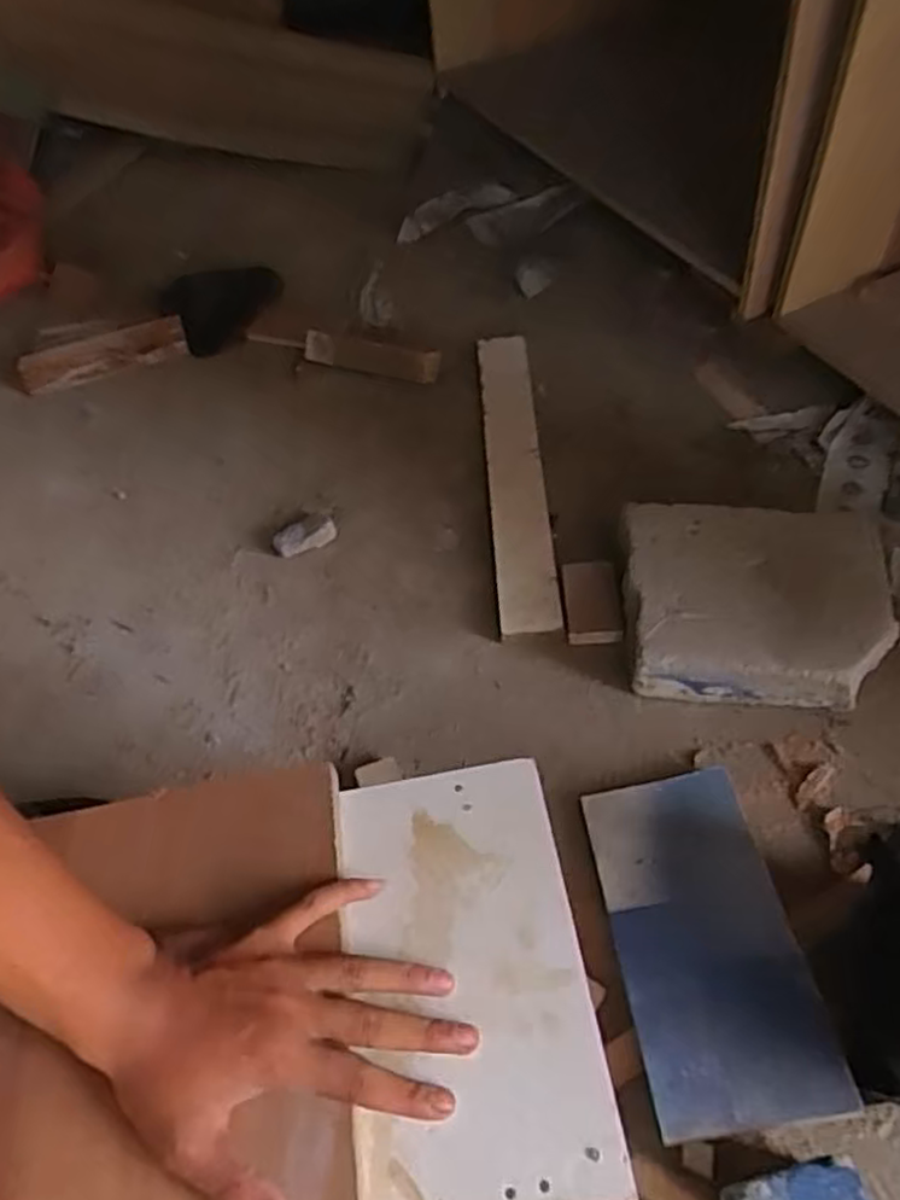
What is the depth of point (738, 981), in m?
0.65
